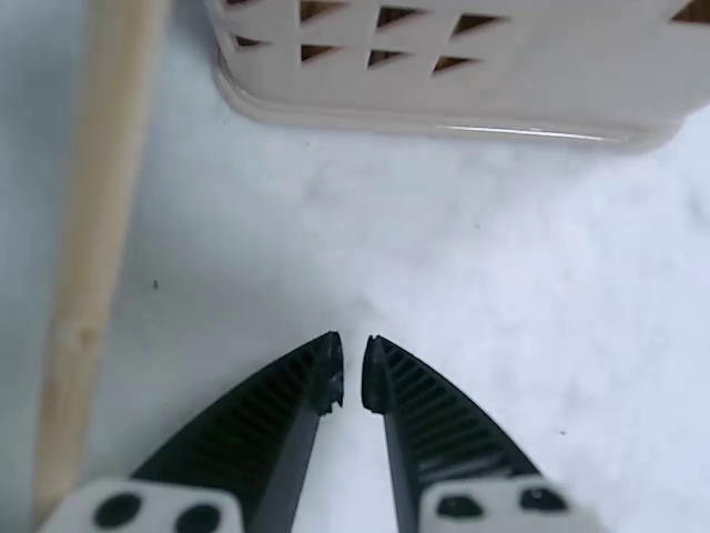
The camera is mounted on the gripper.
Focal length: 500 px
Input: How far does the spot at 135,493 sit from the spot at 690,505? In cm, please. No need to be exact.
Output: About 18 cm.
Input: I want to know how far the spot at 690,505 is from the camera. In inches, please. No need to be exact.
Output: It's roughly 7 in from the lens.
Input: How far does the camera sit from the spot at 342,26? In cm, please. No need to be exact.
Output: It's 15 cm away.
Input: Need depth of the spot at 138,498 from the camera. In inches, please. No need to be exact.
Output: Looks like 3 in.
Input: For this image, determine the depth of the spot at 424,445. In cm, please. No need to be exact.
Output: Roughly 9 cm from the viewpoint.
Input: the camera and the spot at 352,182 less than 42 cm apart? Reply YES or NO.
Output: YES
